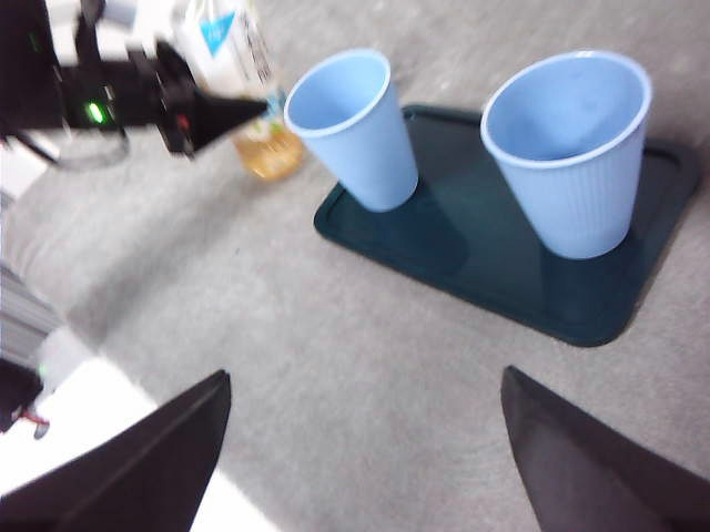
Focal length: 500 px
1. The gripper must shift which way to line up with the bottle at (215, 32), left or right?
Left, as far as I can tell.
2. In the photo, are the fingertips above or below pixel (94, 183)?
The fingertips appear below pixel (94, 183) in the photo.
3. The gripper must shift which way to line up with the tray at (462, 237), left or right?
Right, as far as I can tell.
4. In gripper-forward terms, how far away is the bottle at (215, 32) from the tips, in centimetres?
32.6 cm ahead.
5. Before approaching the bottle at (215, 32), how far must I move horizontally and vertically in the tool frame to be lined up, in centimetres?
The gripper should go 11.5 cm left and 9.9 cm up.
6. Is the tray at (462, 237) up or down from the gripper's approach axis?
In the tool frame, pointing straight at the tray at (462, 237) requires the gripper to move down.
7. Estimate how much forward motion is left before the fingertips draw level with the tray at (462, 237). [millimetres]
Around 254 mm forward.
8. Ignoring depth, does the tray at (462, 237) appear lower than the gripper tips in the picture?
No.
